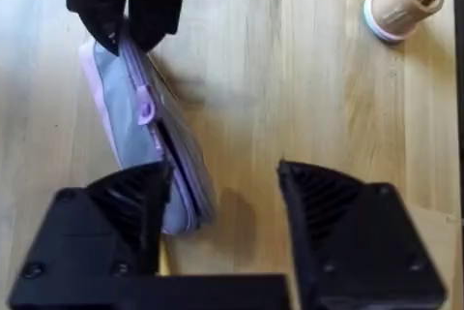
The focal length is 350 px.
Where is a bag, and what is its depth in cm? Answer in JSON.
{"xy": [148, 132], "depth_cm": 29.4}
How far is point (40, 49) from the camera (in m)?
0.376
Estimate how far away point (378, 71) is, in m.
0.476
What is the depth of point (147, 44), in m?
0.302
